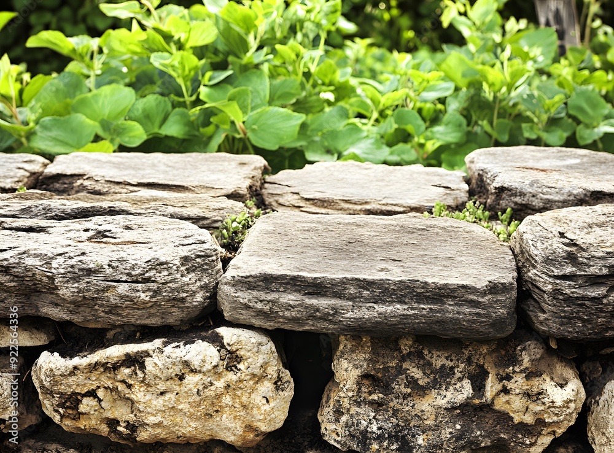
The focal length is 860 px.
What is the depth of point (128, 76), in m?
1.507
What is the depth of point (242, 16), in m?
1.382
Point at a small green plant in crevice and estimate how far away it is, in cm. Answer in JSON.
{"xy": [479, 218], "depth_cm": 114.8}
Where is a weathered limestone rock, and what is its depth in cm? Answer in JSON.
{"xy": [373, 276], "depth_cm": 97.7}
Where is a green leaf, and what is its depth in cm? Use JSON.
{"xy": [62, 134], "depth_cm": 134.5}
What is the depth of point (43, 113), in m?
1.382
